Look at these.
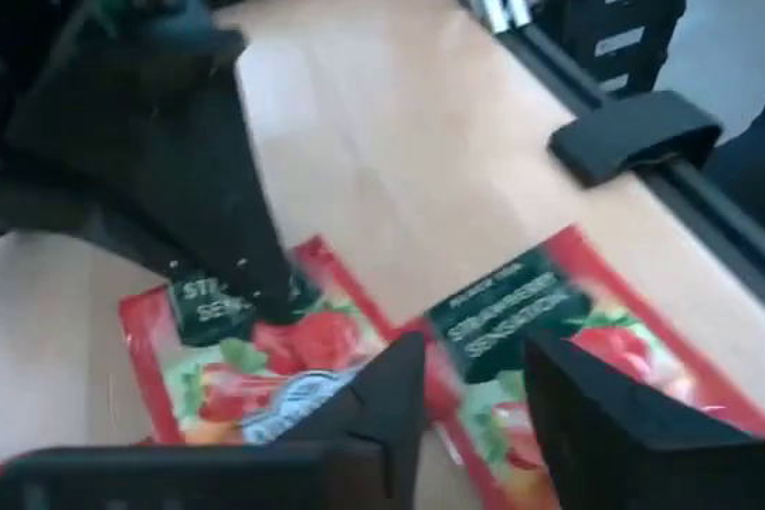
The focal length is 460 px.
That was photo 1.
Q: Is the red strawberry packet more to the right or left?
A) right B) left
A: B
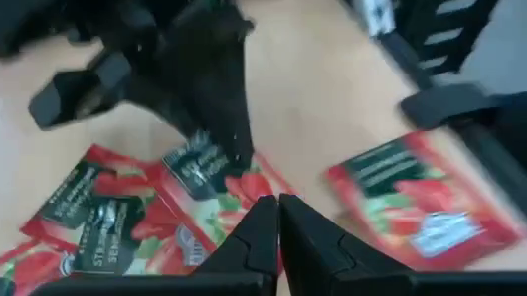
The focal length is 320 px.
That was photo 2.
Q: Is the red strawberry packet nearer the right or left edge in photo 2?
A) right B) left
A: A
